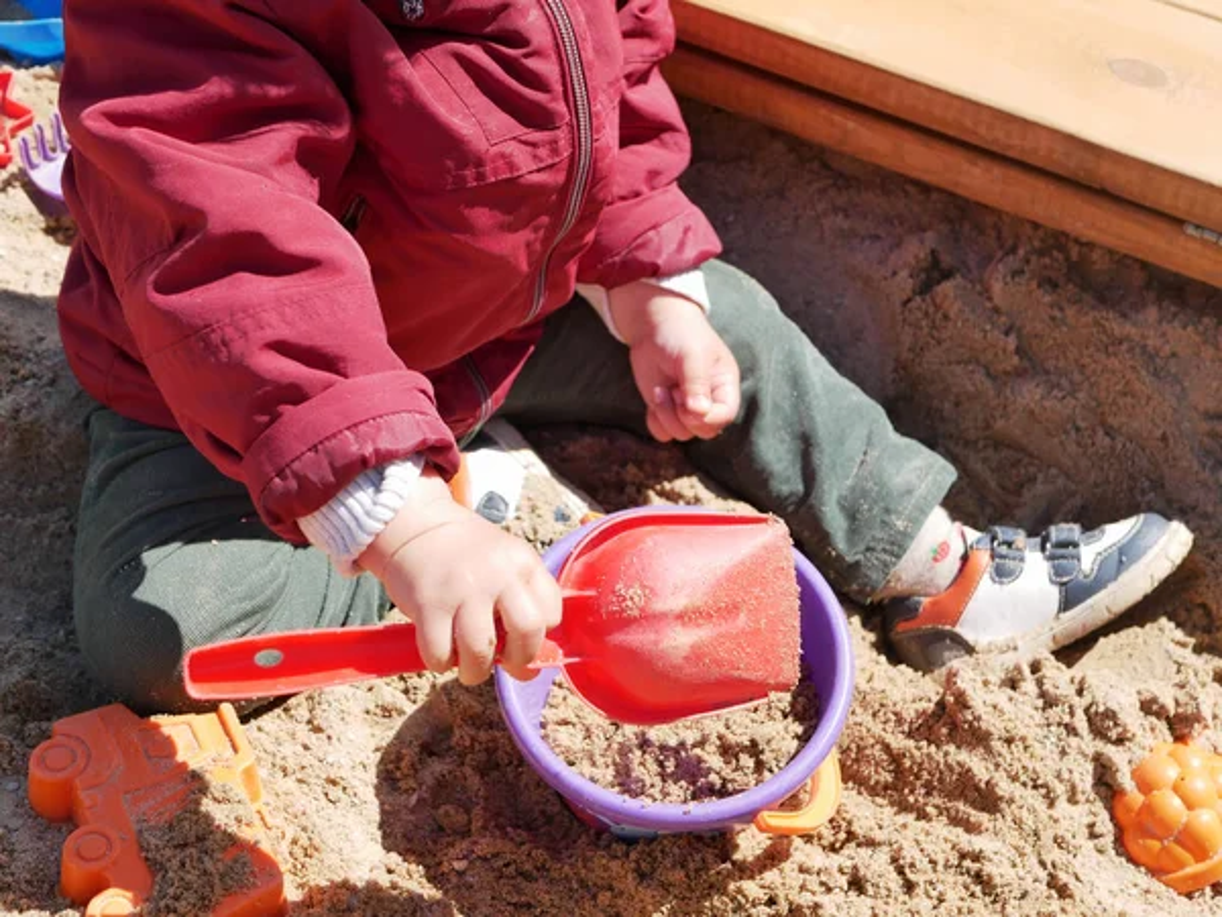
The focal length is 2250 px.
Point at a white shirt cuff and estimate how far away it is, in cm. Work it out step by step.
Position in the image: (671, 284)
Endpoints: (585, 300), (707, 286)
Span in pixels = √((707 − 585)² + (300 − 286)²) = 123 px
Actual span ≈ 5.5 cm
Distance from the camera = focal length × actual span ÷ span in pixels = 2250 × 5.5 ÷ 123 = 100.6 cm
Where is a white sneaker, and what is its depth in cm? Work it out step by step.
Position in the image: (1037, 587)
Endpoints: (891, 640), (1188, 538)
Span in pixels = √((1188 − 891)² + (640 − 538)²) = 314 px
Actual span ≈ 14.1 cm
Distance from the camera = focal length × actual span ÷ span in pixels = 2250 × 14.1 ÷ 314 = 101.0 cm
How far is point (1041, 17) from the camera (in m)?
1.057
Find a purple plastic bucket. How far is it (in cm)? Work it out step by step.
Position in the image: (695, 814)
Endpoints: (536, 769), (850, 675)
Span in pixels = √((850 − 536)² + (769 − 675)²) = 328 px
Actual span ≈ 12.6 cm
Distance from the camera = focal length × actual span ÷ span in pixels = 2250 × 12.6 ÷ 328 = 86.4 cm
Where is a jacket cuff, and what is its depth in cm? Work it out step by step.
Position in the image: (343, 445)
Endpoints: (249, 490), (432, 402)
Span in pixels = √((432 − 249)² + (490 − 402)²) = 203 px
Actual span ≈ 7.1 cm
Distance from the camera = focal length × actual span ÷ span in pixels = 2250 × 7.1 ÷ 203 = 78.7 cm
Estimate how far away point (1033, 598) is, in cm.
100.7
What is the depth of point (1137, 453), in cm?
104.5
